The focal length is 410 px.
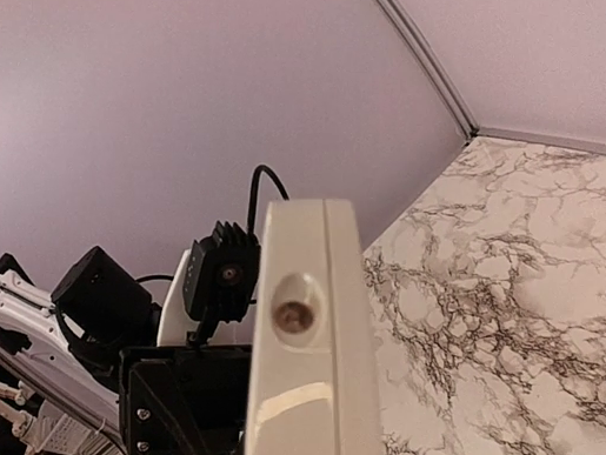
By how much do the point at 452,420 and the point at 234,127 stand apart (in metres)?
0.56

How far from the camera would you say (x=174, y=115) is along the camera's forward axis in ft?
2.12

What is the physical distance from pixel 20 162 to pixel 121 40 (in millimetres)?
275

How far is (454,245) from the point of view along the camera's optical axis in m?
0.58

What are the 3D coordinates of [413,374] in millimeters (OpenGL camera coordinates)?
(136, -180, -465)

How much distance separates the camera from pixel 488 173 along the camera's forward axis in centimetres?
64.4

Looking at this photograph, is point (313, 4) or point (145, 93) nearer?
point (145, 93)

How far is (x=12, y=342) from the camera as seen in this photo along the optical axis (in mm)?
415

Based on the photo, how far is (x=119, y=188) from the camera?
64.6 centimetres

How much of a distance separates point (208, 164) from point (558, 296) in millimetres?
570

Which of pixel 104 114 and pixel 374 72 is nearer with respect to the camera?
pixel 104 114

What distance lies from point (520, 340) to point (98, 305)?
0.41 m

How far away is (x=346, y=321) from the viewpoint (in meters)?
0.06

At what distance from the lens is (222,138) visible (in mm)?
682

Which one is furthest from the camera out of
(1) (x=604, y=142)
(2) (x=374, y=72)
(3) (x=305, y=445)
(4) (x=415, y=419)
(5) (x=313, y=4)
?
(2) (x=374, y=72)

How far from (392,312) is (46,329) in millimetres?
453

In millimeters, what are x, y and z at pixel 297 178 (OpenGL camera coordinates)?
(-11, 90, -739)

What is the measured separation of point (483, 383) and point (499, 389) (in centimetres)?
2.3

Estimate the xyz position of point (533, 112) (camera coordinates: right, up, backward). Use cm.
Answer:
(40.7, 20.1, -61.6)

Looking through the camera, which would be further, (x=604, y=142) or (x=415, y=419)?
(x=604, y=142)

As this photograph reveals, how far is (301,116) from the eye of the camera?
0.72 meters

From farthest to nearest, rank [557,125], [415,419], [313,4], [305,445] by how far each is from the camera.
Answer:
[313,4] → [557,125] → [415,419] → [305,445]

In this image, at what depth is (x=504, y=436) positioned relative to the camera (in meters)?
0.07
